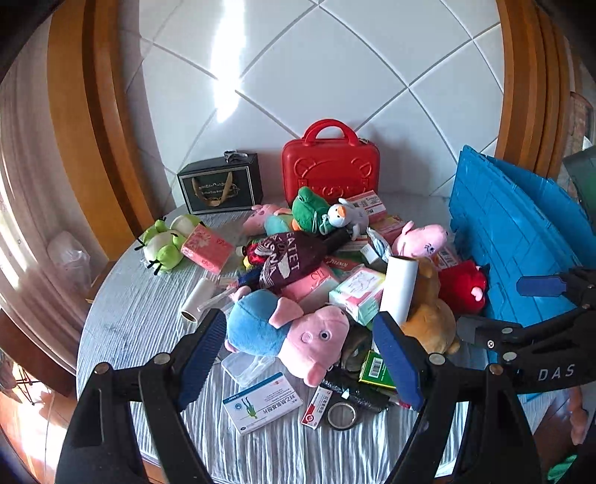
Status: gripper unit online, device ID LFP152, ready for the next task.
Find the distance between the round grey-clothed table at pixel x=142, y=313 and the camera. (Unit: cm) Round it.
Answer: 47
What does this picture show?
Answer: Robot grippers are in front of a cloth-covered table piled with plush toys, small boxes and other items, with a red case and a black box behind them and a blue crate on the right.
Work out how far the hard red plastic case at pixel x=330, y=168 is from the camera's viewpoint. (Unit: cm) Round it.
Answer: 63
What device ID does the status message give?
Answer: LFP152
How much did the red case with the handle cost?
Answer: The photo can't show that.
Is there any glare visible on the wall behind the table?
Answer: Yes, a bright reflection.
